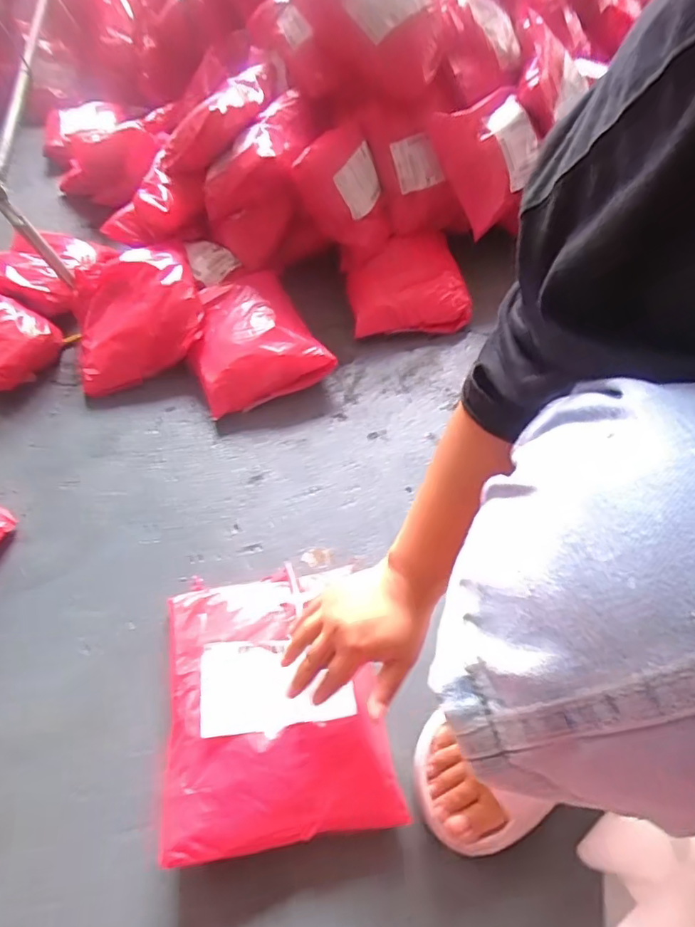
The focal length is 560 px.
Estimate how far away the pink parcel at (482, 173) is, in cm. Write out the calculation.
Opposite edges: (434, 113), (488, 230)
Actual size ≈ 19.8 cm
Apparent size = √((488 − 434)² + (230 − 113)²) = 129 px
Distance = focal length × actual size ÷ apparent size = 560 × 19.8 ÷ 129 = 86.0 cm
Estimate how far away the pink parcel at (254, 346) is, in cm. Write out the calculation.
Opposite edges: (209, 410), (337, 359)
Actual size ≈ 19.7 cm
Apparent size = √((337 − 209)² + (410 − 359)²) = 138 px
Distance = focal length × actual size ÷ apparent size = 560 × 19.7 ÷ 138 = 79.9 cm
